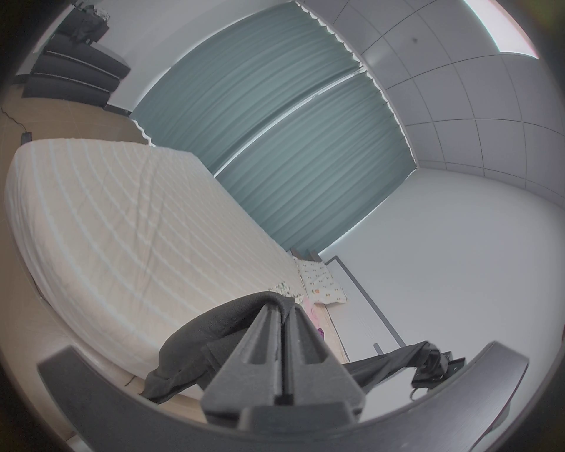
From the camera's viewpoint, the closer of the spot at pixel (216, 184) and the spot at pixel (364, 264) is the spot at pixel (216, 184).
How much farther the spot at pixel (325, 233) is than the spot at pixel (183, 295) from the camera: 1.81 meters.
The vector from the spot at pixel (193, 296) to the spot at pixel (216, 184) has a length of 1.15 meters.
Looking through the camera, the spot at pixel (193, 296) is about 0.42 meters away.
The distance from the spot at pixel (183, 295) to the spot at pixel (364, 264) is 1.70 meters.
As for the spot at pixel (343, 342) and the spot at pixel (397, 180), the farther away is the spot at pixel (397, 180).
